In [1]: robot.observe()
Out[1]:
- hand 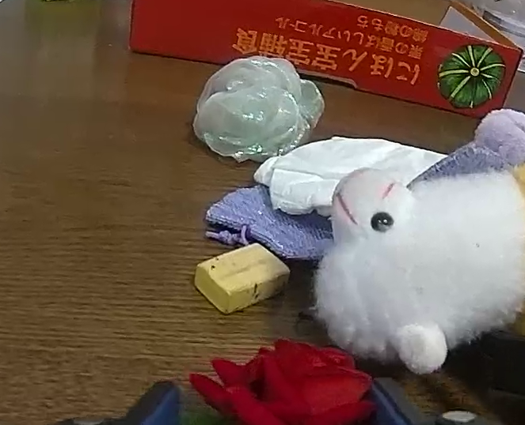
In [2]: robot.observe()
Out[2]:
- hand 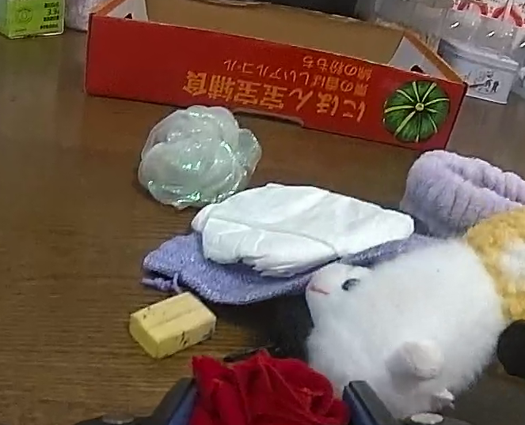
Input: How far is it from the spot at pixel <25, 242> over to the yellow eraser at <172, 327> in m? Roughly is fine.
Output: Roughly 0.11 meters.
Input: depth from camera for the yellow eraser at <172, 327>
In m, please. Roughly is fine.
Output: Roughly 0.24 meters.
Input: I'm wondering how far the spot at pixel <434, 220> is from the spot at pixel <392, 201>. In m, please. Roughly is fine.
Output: Roughly 0.07 meters.
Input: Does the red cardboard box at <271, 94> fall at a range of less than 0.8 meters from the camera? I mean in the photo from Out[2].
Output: Yes.
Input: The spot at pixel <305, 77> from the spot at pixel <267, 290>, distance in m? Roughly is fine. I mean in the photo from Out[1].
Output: Roughly 0.30 meters.
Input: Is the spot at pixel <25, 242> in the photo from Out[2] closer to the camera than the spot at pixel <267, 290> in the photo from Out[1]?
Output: No.
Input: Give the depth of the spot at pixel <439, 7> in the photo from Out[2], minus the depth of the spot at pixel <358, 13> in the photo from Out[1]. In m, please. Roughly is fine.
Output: 0.27 meters.
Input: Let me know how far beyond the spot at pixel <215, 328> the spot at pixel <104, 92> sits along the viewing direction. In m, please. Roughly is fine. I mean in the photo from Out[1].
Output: Roughly 0.18 meters.
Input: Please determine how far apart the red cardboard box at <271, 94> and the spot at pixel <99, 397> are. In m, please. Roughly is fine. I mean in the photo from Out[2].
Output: Roughly 0.33 meters.
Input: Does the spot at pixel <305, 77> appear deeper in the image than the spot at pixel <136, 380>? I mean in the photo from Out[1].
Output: Yes.
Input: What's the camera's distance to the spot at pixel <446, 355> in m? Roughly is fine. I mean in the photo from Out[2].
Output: Roughly 0.17 meters.
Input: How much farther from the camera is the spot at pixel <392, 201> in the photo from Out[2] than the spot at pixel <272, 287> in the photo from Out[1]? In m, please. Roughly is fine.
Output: 0.18 meters.
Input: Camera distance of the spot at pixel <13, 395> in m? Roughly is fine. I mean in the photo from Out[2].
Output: Roughly 0.20 meters.
